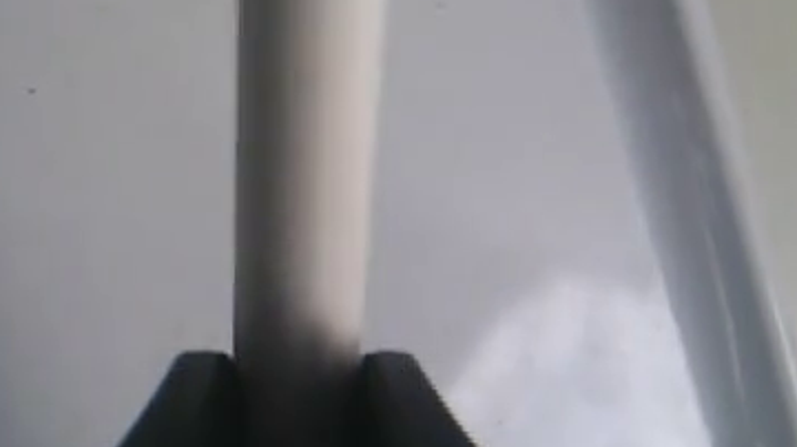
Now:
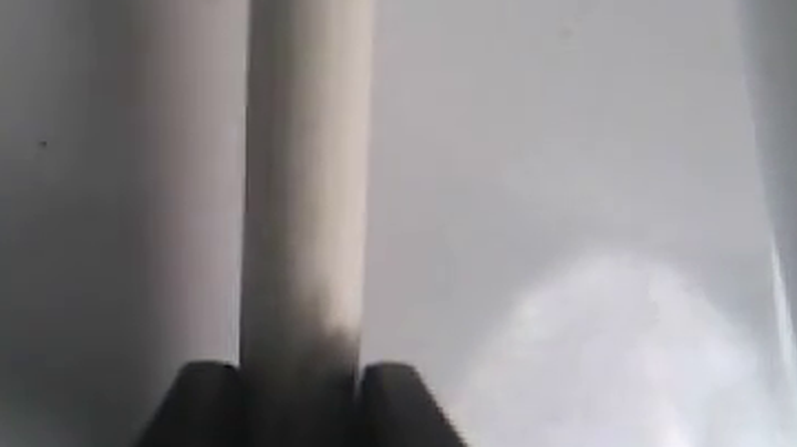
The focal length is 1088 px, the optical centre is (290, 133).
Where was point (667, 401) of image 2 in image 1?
[555, 305]
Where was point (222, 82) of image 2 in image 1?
[174, 48]
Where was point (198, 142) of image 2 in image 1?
[157, 95]
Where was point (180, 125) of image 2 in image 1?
[142, 81]
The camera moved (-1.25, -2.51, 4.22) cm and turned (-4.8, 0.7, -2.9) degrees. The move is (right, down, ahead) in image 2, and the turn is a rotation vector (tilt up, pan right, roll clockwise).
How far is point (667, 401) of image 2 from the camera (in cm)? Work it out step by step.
In image 1: (555, 305)
Lens distortion: small
Corrected for the turn = (555, 305) rotated by (4.8, -0.7, 2.9) degrees = (532, 225)
Disparity in y = 225 - 401 = -176 px
Pixels from centre = 225 - 133 = 92 px
Depth = (focal length * move down - pixels from centre * move ahead) / disparity = (1088 * (-2.51) - 92 * 4.22) / (-176) = (-2730.88 - 388.24) / (-176) = -3119.12 / (-176) = 17.7 cm
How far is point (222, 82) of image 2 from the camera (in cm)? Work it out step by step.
In image 1: (174, 48)
Lens distortion: small
Corrected for the turn = (174, 48) rotated by (4.8, -0.7, 2.9) degrees = (166, -51)
Disparity in y = -51 - 82 = -133 px
Pixels from centre = -51 - 133 = -184 px
Depth = (focal length * move down - pixels from centre * move ahead) / disparity = (1088 * (-2.51) - (-184) * 4.22) / (-133) = (-2730.88 - (-776.48)) / (-133) = -1954.4 / (-133) = 14.7 cm
